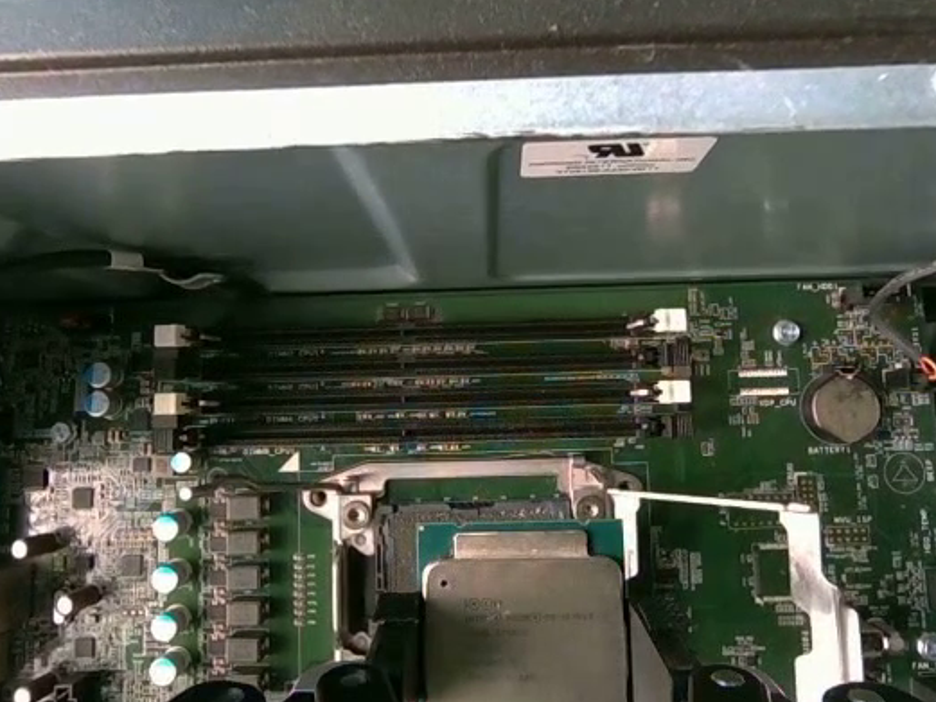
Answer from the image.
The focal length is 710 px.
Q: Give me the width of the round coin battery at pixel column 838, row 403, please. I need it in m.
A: 0.024 m
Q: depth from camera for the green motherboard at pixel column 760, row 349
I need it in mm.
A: 220 mm from the camera.
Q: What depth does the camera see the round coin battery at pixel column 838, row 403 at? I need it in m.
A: Estimated at 0.211 m.
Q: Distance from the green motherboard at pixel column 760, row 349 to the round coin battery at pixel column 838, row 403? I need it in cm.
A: Roughly 2.7 cm.
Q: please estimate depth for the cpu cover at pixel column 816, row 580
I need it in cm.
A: The cpu cover at pixel column 816, row 580 sits about 16.4 cm away.
